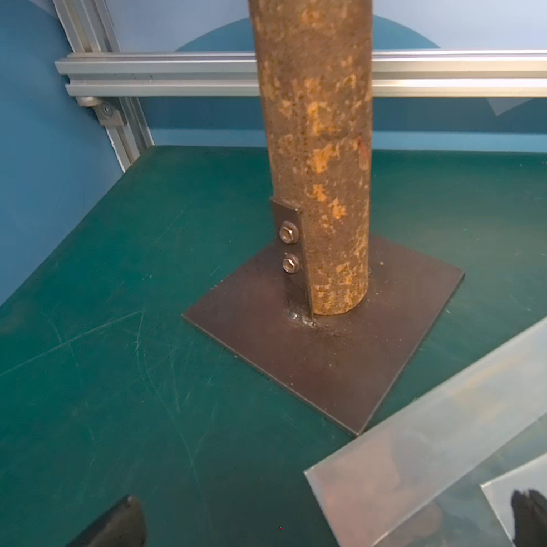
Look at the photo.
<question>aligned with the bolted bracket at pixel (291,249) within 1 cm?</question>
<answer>no</answer>
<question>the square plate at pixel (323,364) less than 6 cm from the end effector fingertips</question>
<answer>no</answer>
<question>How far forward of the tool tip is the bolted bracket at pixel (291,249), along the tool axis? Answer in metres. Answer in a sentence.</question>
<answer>Along where the gripper points, the separation between its tips and the bolted bracket at pixel (291,249) is 0.126 m.</answer>
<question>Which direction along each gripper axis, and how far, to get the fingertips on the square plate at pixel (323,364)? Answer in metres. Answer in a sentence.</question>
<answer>The TCP reaches the square plate at pixel (323,364) after a tool-frame translation of 0.004 m to the left, 0.048 m down and 0.110 m forward.</answer>
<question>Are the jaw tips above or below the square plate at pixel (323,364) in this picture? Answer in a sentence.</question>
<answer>The jaw tips appear below the square plate at pixel (323,364) in the picture.</answer>
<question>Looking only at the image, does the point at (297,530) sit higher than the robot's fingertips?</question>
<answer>No.</answer>
